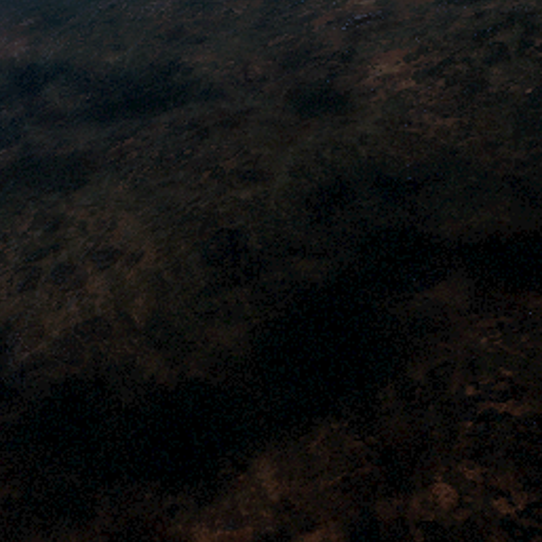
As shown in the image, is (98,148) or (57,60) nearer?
(98,148)

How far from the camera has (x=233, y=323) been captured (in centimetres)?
310

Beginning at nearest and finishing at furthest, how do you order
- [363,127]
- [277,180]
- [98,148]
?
1. [277,180]
2. [363,127]
3. [98,148]

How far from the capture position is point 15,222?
4.34 metres

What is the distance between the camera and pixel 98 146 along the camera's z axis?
4935 millimetres

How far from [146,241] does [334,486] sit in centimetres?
190

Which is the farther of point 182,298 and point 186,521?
point 182,298

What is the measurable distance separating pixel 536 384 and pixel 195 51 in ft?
14.0

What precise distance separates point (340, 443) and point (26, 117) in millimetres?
4680

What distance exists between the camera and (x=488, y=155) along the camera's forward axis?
3.75 m

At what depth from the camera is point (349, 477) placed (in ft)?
7.73

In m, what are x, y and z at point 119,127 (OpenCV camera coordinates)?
(-1.20, -1.12, 5.12)

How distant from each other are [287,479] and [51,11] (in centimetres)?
744

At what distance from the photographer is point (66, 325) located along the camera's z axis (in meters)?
3.34

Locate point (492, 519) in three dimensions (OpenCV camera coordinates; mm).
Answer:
(602, 707, 2116)

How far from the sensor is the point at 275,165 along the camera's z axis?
4.04 m

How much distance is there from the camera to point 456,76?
14.2 ft

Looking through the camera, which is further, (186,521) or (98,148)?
(98,148)

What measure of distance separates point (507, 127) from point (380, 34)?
5.37 ft

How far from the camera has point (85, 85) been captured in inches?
235

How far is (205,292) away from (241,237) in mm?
409

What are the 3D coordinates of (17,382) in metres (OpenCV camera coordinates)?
(-1.25, 0.55, 3.16)

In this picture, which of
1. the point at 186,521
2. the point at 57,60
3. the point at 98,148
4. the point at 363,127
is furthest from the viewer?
the point at 57,60
